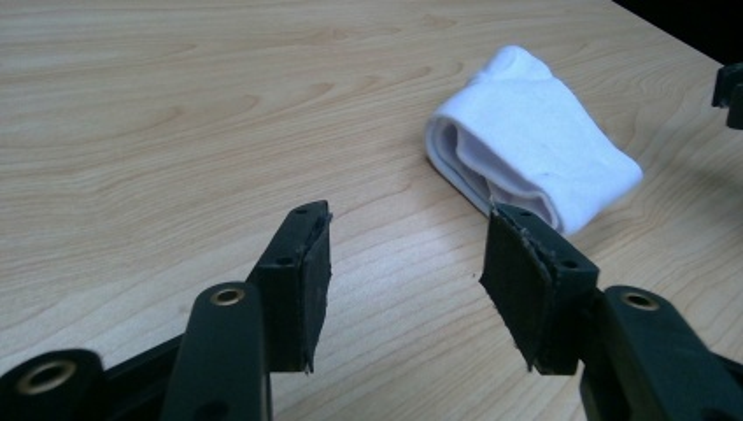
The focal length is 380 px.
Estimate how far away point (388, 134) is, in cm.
22.9
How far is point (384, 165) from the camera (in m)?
0.21
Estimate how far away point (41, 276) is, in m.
0.14
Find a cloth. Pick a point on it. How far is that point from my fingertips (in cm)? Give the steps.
Where the fingertips would meet: pixel (404, 236), depth ≈ 11.4 cm
Cloth: pixel (519, 148), depth ≈ 18.1 cm
Forward = object depth - fingertip depth = 18.1 - 11.4 = 6.7 cm
Right of the fingertips ≈ 6.1 cm
Down from the fingertips ≈ -3.7 cm
Distance = √(forward² + right² + down²) = √(6.7² + 6.1² + (-3.7)²) = 9.8 cm
